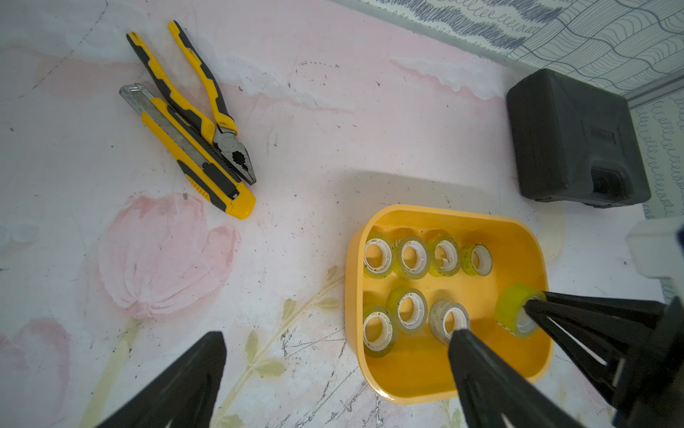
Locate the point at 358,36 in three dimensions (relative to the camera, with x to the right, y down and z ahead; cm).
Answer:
(3.0, -23.0, 34.3)

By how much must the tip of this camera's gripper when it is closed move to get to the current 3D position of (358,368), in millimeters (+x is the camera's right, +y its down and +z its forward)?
(23, 112, 165)

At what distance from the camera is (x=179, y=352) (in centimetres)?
21.3

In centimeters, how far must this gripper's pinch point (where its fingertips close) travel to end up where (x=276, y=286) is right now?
16.8

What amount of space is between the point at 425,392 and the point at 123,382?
0.844ft

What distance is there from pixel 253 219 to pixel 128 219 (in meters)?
0.107

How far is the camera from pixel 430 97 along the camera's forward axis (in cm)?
36.7

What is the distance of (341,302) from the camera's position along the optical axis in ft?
0.879

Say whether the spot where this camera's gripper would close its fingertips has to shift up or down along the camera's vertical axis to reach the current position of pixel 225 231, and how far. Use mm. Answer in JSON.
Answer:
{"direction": "up", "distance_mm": 29}

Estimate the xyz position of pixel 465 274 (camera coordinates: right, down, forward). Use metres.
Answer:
(0.174, 0.084, 0.326)

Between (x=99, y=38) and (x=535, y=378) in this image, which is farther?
(x=535, y=378)

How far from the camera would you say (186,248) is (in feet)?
0.749

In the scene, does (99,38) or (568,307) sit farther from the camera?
(99,38)

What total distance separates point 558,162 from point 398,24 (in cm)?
31.2

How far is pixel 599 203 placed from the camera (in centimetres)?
40.7

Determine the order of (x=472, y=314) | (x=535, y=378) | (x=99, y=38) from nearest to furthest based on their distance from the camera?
1. (x=99, y=38)
2. (x=535, y=378)
3. (x=472, y=314)

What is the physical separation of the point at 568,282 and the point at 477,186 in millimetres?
222

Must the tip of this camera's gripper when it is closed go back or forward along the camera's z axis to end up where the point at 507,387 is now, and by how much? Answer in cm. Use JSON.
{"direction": "back", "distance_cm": 2.8}

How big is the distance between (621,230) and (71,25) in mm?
872

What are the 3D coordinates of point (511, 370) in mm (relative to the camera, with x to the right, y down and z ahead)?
(52, 46, 72)

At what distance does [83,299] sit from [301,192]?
8.10 inches

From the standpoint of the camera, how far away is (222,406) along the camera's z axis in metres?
0.216

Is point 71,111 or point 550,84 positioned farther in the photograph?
point 550,84

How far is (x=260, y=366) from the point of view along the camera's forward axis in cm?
23.1

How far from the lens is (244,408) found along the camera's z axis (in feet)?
0.724

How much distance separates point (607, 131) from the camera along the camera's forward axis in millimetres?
391

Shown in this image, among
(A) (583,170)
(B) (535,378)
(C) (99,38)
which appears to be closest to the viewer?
(C) (99,38)
